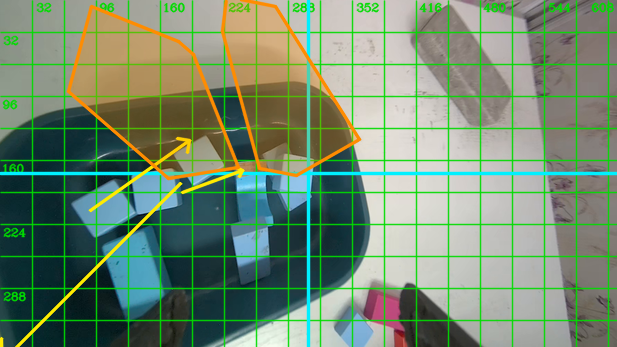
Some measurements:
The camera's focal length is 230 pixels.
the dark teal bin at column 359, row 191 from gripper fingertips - 0.129 m
